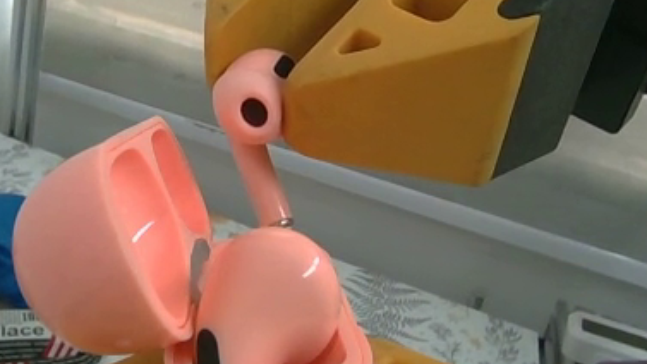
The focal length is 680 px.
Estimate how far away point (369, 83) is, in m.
0.102
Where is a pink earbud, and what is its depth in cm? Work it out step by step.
Position in the image: (270, 301)
Opposite edges: (198, 304), (340, 304)
Apparent size = 340 − 198 = 142 px
Physical size ≈ 1.5 cm
Depth = focal length × physical size ÷ apparent size = 680 × 1.5 ÷ 142 = 7.2 cm
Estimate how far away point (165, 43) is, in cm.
90.3
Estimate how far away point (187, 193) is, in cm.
9.7
